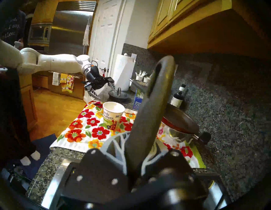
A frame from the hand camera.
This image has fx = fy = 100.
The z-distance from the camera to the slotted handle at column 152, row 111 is 0.072 m.
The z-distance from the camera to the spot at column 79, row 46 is 1.900 m.
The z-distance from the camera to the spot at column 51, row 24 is 1.691 m.
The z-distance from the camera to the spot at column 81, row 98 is 2.365 m.
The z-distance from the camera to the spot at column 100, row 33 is 1.644 m.
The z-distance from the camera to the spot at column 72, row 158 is 0.268 m.
